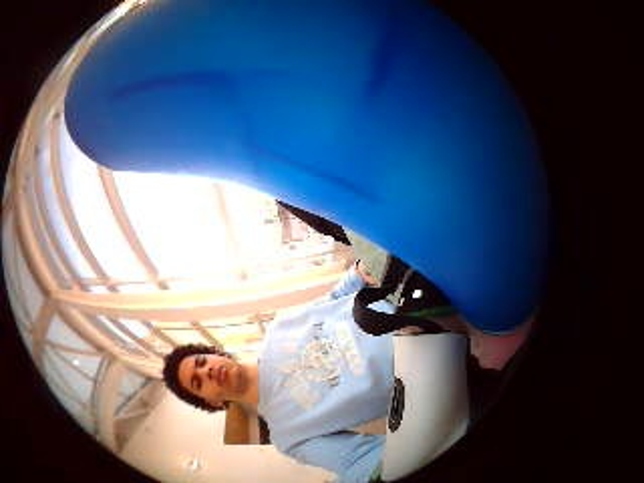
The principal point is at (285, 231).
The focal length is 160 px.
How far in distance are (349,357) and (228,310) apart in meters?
1.279

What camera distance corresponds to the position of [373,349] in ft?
0.842

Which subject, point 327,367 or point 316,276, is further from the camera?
point 316,276

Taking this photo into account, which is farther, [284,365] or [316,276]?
[316,276]

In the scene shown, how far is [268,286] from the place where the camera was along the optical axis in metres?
1.348

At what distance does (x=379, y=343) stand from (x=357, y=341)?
0.056 m

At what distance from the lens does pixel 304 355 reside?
369 millimetres

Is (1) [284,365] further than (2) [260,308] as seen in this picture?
No

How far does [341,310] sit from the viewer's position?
39.8cm

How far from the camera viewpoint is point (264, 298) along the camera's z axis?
1270 millimetres

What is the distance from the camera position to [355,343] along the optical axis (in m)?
0.298

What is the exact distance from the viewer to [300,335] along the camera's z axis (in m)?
0.429

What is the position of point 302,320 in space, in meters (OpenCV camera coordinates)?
(0.057, 0.298, 0.469)

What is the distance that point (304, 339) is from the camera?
409 mm

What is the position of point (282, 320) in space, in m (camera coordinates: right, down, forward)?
(-0.010, 0.331, 0.522)

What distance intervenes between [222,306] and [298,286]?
2.336 ft

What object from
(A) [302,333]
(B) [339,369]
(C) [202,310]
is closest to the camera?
(B) [339,369]

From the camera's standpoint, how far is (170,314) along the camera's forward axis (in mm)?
1232

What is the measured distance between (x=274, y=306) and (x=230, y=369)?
98.7 cm

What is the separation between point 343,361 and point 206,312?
1.398m

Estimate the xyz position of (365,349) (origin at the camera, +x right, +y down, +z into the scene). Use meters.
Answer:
(0.178, 0.266, 0.270)

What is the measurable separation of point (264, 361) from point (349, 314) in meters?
0.318

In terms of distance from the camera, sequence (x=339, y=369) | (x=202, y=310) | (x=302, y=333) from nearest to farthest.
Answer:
(x=339, y=369) < (x=302, y=333) < (x=202, y=310)
